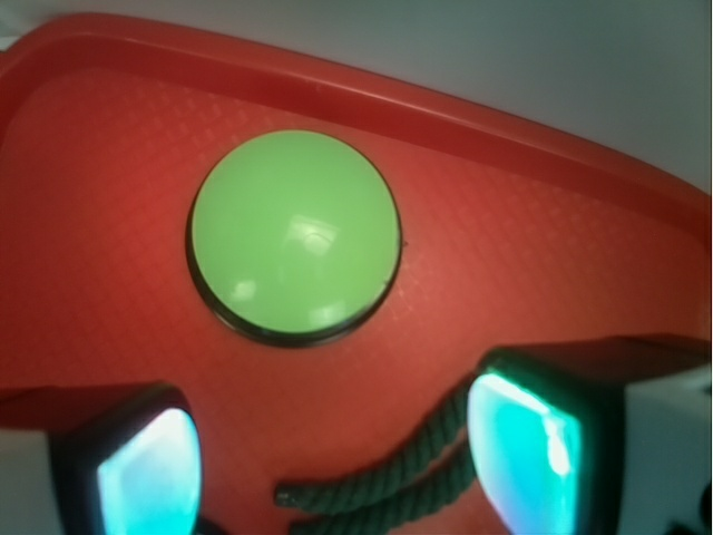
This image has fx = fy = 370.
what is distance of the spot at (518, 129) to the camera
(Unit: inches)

6 inches.

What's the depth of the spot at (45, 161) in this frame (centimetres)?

15 centimetres.

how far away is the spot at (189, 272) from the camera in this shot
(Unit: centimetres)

15 centimetres.

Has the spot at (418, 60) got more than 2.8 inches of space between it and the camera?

Yes.

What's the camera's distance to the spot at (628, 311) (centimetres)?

17 centimetres.

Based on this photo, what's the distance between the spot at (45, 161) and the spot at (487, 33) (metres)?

0.19 metres.

